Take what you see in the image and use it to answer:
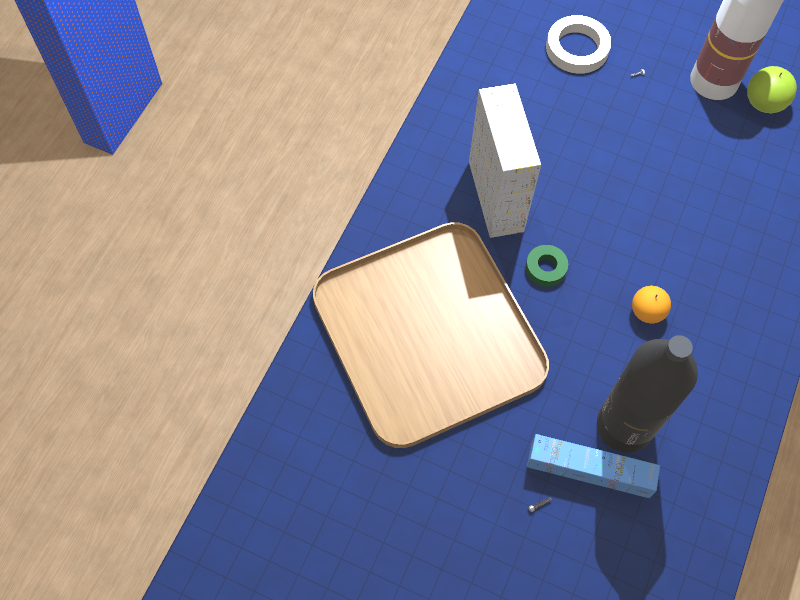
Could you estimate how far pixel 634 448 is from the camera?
4.791 feet

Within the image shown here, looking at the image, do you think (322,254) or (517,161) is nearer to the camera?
(517,161)

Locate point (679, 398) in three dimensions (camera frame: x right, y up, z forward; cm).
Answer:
(36.3, -12.8, 127.0)

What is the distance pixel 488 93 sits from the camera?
1.51 metres

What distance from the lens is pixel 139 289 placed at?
2.41 meters

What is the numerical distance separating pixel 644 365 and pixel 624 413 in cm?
12.2

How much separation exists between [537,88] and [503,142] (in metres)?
0.34

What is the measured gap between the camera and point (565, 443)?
1.44 metres

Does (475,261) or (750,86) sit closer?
(475,261)

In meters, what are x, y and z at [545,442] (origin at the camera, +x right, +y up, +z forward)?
(0.214, -0.210, 1.437)

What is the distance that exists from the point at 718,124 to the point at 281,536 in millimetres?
1041

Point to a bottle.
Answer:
(647,393)

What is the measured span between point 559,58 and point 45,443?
1.42m

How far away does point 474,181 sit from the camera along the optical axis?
168.0 centimetres

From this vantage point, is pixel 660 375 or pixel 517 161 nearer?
pixel 660 375

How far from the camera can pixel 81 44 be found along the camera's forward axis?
2.25m

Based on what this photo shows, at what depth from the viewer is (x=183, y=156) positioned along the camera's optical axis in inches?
101.56

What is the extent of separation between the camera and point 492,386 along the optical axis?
1519 mm
